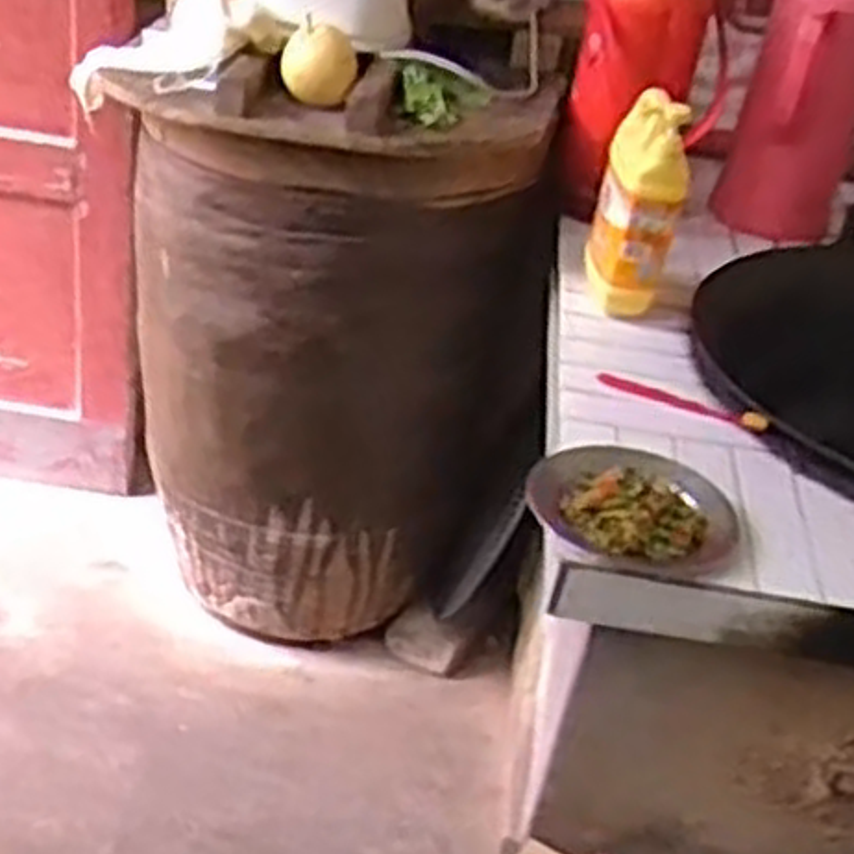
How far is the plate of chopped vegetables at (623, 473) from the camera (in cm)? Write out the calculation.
Opposite edges: (525, 490), (740, 533)
Actual size ≈ 19.7 cm
Apparent size = sqrt((740 - 525)^2 + (533 - 490)^2) = 219 px
Focal length ≈ 1280 px
Distance from the camera = focal length * actual size / apparent size = 1280 * 19.7 / 219 = 115.1 cm
